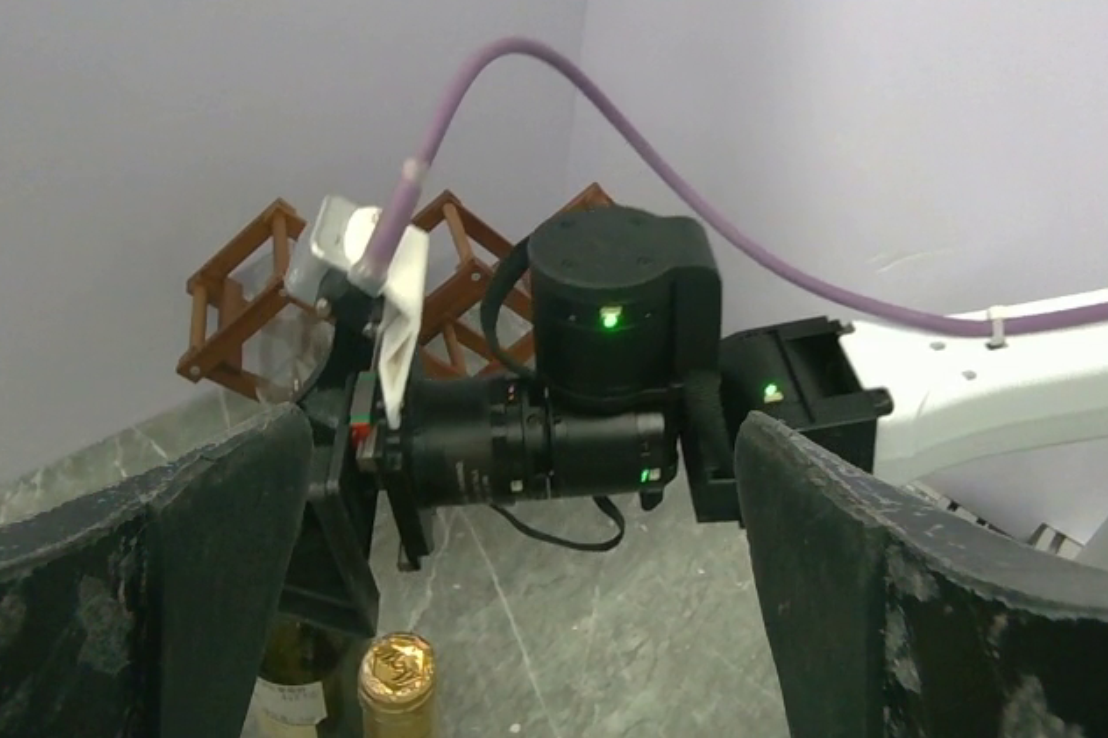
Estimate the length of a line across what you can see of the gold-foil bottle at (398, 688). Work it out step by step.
Physical span ~ 2.7 cm
Opposite edges: (358, 688), (435, 688)
Span in pixels = 435 - 358 = 77 px
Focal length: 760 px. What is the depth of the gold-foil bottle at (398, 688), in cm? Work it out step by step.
Depth = focal length * physical span / span in pixels = 760 * 2.7 / 77 = 26.6 cm
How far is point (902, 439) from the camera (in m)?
0.300
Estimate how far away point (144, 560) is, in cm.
8.6
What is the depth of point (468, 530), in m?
0.708
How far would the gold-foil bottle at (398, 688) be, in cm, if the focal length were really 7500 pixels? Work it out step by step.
Depth = focal length * physical span / span in pixels = 7500 * 2.7 / 77 = 263.0 cm
